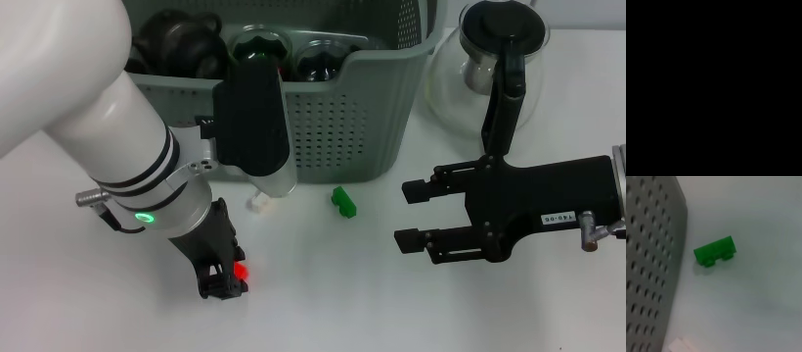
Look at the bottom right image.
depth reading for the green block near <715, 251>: 20.5 cm.
